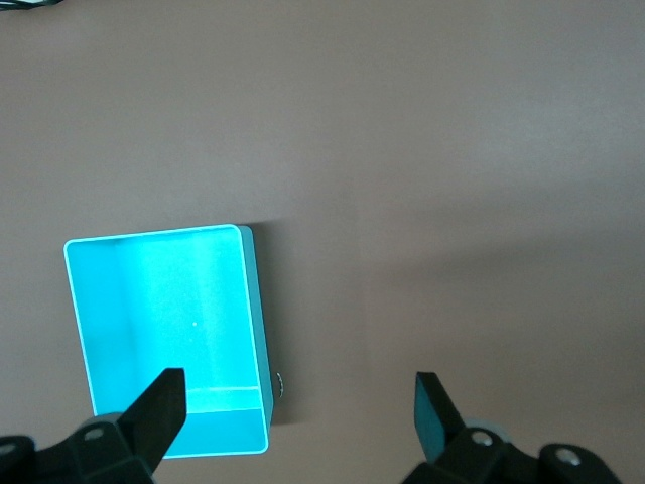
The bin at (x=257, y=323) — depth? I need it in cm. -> about 57.6 centimetres
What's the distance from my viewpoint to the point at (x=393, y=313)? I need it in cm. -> about 61.3 centimetres
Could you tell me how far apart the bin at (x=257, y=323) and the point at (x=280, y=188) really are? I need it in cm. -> about 20.5 centimetres
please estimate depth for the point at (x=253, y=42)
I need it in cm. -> about 57.1 centimetres
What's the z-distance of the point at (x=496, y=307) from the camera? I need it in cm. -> about 60.6 centimetres
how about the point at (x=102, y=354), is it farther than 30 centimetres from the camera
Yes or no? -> yes
